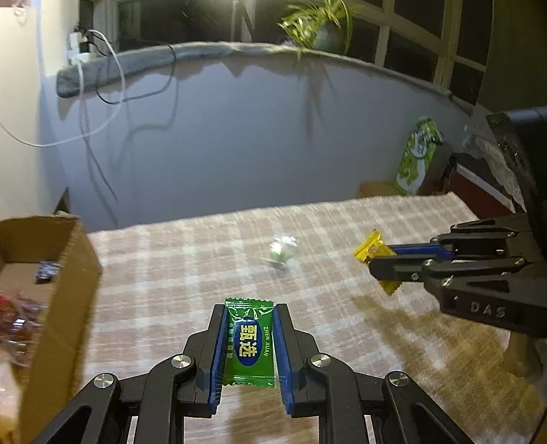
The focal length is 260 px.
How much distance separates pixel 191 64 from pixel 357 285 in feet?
1.881

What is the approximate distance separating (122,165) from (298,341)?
2.211ft

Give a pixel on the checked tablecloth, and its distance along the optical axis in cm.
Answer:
[180, 269], 22.8 cm

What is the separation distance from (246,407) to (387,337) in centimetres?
13.5

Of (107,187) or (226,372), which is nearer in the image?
(226,372)

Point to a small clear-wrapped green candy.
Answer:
[281, 252]

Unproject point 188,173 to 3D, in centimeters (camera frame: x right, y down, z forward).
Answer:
(-23.2, -13.6, 67.7)

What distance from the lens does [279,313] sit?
107 millimetres

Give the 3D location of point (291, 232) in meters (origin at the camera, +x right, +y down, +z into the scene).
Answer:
(0.020, 0.011, 0.290)

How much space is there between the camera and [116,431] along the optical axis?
0.141 feet

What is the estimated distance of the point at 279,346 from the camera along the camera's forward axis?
88 mm

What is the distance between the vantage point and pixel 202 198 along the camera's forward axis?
0.739 metres

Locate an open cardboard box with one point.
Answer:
(82, 261)

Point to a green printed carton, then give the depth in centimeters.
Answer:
(419, 156), 81.1 centimeters

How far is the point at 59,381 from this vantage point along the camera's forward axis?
0.104 metres

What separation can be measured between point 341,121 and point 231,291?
682 millimetres

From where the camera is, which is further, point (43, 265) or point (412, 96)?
point (412, 96)

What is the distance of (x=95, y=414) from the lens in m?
0.041

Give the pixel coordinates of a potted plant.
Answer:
[318, 22]

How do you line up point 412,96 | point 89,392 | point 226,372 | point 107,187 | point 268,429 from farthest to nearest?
point 412,96
point 107,187
point 268,429
point 226,372
point 89,392

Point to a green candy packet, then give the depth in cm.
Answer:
(249, 345), 10.5 cm

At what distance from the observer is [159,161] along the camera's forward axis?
24.58 inches

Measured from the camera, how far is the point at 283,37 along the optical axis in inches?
43.84
